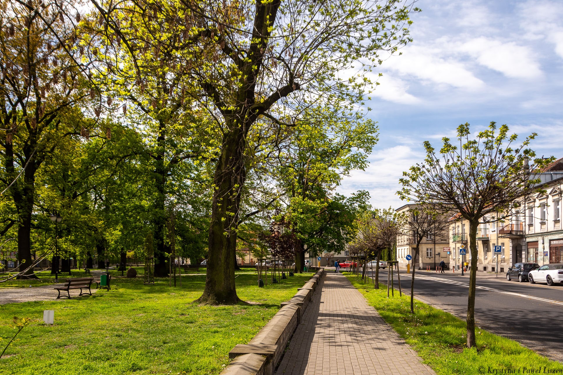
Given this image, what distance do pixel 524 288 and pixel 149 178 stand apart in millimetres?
24394

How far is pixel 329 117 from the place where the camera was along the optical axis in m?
13.6

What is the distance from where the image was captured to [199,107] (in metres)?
12.8

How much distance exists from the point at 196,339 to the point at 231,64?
6705 mm

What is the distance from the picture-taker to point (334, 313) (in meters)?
13.4

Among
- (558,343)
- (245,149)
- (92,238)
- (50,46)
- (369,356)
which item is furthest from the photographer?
(92,238)

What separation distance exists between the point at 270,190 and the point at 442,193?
10.8 meters

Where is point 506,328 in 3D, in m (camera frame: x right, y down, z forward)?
(5.59, 3.51, 10.78)

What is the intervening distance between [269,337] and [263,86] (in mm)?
6535

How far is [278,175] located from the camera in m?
15.7

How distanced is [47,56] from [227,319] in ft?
24.7

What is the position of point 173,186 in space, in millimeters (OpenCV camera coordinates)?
(-7153, -77, 28953)

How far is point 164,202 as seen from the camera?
2938 centimetres

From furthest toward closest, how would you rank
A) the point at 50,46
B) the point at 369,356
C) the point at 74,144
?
1. the point at 74,144
2. the point at 369,356
3. the point at 50,46

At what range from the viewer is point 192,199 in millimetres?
30587

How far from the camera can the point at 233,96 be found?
10.7 meters

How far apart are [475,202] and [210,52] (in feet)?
18.2

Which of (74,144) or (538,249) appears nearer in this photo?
(74,144)

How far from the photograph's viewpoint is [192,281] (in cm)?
2907

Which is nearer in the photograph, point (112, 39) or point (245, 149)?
point (112, 39)

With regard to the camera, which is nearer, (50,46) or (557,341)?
(50,46)

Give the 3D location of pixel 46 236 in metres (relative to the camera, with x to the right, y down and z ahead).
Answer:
(-16.18, 3.35, 30.04)

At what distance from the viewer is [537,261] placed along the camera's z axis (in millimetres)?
43773
